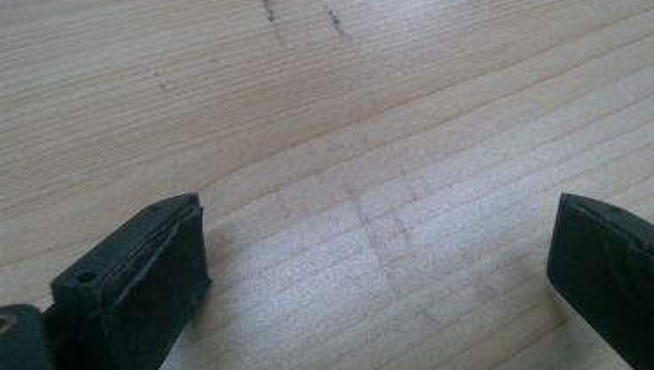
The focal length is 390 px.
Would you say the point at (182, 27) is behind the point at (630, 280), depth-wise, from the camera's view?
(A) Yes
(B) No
A
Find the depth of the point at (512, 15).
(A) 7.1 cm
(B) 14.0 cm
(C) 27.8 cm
B
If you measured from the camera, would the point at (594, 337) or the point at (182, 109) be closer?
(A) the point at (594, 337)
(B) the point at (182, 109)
A
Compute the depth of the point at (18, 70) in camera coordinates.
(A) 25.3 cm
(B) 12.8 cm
B
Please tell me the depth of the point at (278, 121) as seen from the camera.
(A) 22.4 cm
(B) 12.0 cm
B
